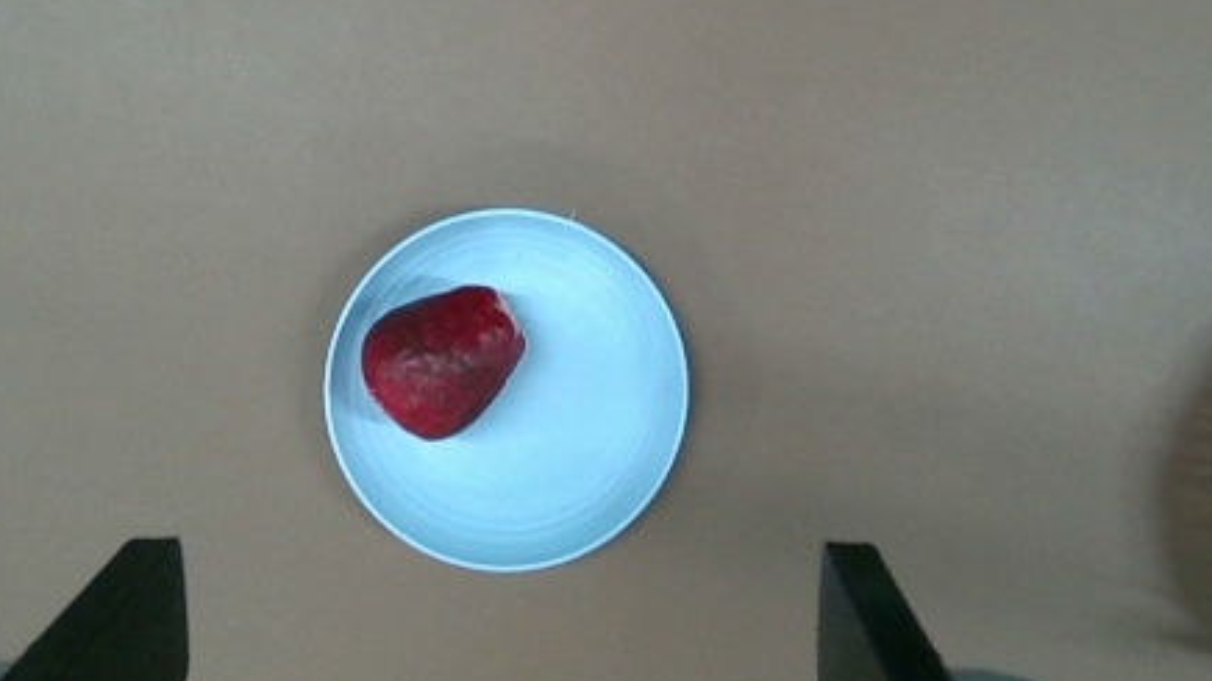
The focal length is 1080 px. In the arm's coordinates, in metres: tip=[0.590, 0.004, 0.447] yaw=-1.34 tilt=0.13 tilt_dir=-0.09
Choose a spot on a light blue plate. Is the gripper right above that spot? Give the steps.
Light blue plate: at (571, 451)
Going straight down, the gripper lands at: (521, 346)
Offset right in the picture ≈ 0.026 m
Offset up in the picture ≈ -0.064 m
Picture right, in the arm's axes = (cos(yaw), sin(yaw)) = (cos(-1.34), sin(-1.34)) = (0.229, -0.973)
Picture up, in the arm's axes = (-sin(yaw), cos(yaw)) = (0.973, 0.229)
Move = offset right * picture right + offset up * picture up = 0.026 * (0.229, -0.973) + (-0.064) * (0.973, 0.229) = (-0.056, -0.040) m
Target = tip + move = (0.590, 0.004) + (-0.056, -0.040) = (0.534, -0.036) m
Length of the move = sqrt((-0.056)^2 + (-0.040)^2) = 0.069 m
Lined up (within 0.02 m)? 0.069 >= 0.02, so no
